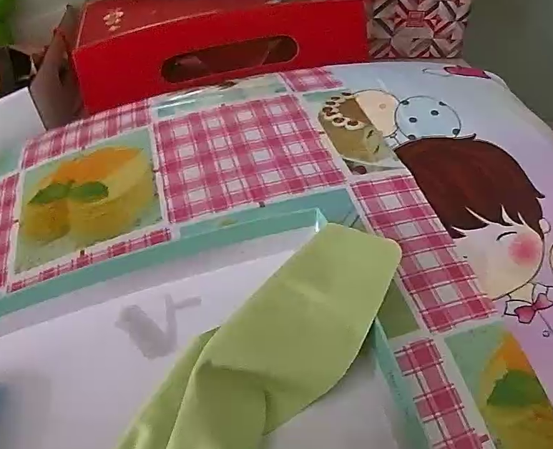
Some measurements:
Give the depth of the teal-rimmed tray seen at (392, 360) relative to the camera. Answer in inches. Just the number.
7.0
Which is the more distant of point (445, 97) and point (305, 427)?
point (445, 97)
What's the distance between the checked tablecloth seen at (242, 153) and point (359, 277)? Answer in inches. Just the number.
6.1
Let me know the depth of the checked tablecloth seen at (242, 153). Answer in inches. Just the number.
12.6
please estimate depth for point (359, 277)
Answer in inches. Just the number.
8.0
